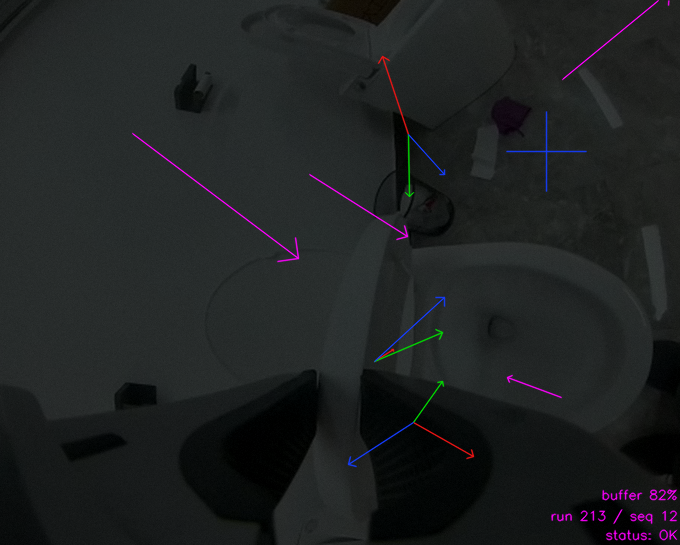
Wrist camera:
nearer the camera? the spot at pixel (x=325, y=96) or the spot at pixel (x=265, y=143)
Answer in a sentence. The spot at pixel (x=265, y=143) sits closer.
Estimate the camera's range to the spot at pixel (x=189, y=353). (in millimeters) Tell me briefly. Looks like 632 millimeters.
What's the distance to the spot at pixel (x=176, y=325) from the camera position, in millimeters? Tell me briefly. Approximately 623 millimeters.
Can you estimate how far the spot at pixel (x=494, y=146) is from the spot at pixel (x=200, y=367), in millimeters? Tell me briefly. About 1327 millimeters.
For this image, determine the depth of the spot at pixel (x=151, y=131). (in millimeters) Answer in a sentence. It's 602 millimeters away.
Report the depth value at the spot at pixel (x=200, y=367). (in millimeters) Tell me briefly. Maybe 642 millimeters.
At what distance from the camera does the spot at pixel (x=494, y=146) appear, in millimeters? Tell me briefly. Roughly 693 millimeters.
